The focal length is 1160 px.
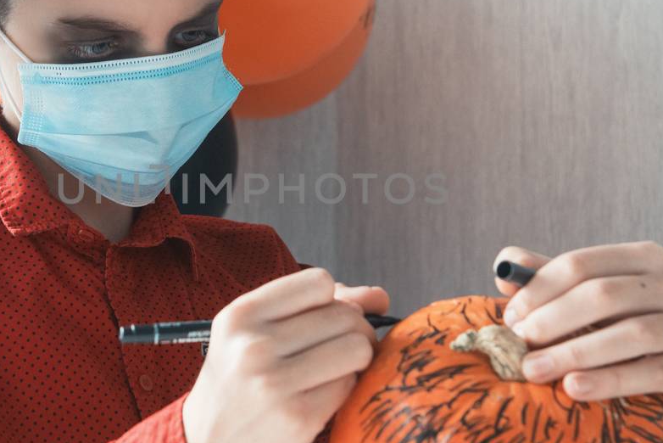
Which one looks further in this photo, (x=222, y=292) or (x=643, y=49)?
(x=643, y=49)

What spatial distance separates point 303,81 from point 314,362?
1.20m

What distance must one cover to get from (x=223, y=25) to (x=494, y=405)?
1.08 m

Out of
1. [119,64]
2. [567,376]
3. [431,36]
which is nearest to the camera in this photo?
[567,376]

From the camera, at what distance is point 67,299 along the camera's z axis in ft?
3.51

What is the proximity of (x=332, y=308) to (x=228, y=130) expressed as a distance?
994 mm

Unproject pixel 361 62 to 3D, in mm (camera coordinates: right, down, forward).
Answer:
(55, -292, 2122)

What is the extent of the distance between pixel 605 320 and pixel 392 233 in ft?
4.58

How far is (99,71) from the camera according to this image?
1066 mm

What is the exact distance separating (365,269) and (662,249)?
56.4 inches

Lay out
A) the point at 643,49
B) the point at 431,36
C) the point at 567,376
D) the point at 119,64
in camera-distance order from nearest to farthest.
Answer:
the point at 567,376 → the point at 119,64 → the point at 643,49 → the point at 431,36

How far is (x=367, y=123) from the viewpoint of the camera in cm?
211

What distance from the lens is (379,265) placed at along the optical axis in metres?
2.10

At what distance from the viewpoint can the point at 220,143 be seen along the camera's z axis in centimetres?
161

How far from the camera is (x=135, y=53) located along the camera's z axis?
1.08 meters

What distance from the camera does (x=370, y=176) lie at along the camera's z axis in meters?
2.11

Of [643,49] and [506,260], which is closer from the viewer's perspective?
[506,260]

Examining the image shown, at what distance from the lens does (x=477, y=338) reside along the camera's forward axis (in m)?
0.64

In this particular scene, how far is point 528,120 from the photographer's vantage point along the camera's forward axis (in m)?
1.78

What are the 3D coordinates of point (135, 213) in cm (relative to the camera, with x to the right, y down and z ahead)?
(-21, -1, 124)

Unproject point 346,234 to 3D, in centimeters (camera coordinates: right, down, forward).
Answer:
(3, 2, 219)

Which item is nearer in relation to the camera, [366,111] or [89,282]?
[89,282]

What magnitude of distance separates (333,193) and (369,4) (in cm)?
51
